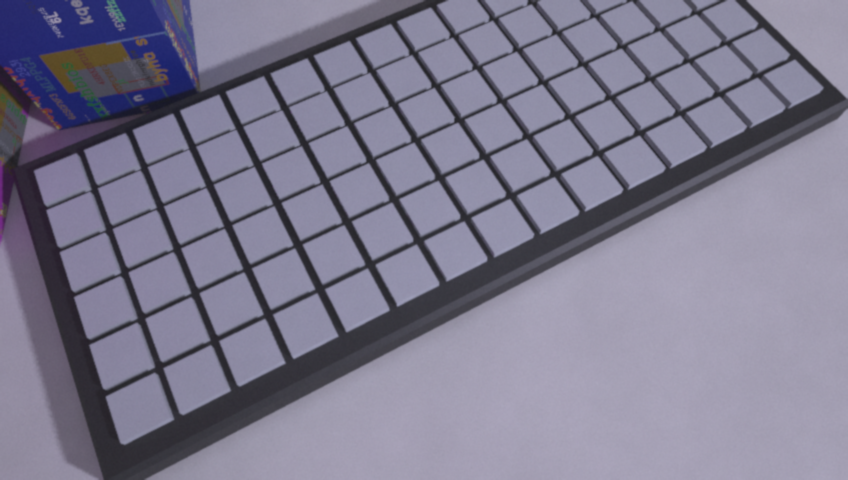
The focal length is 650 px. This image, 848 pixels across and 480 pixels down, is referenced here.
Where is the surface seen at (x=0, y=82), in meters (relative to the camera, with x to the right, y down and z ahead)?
(-0.167, -0.062, 0.255)

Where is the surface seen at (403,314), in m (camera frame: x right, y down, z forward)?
(-0.007, 0.025, 0.218)

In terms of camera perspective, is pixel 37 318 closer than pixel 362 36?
Yes

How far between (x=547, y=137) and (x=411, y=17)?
3.15 inches

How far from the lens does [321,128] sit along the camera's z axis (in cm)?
24.8

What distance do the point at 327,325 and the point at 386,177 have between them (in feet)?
0.20

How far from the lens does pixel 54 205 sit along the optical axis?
23.8cm

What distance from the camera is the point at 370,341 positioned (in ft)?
0.70

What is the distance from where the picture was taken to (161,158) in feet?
0.81

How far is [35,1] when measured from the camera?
214mm

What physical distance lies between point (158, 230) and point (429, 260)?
9.7cm

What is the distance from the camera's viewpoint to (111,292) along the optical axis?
22.0 cm

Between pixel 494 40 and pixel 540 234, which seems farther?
pixel 494 40

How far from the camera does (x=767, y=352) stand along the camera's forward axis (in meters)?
0.23

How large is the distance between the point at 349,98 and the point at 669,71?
0.13 m

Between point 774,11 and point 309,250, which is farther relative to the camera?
point 774,11

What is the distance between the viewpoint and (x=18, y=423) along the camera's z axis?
0.22 metres

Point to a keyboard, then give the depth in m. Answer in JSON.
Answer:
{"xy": [382, 195], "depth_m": 0.235}
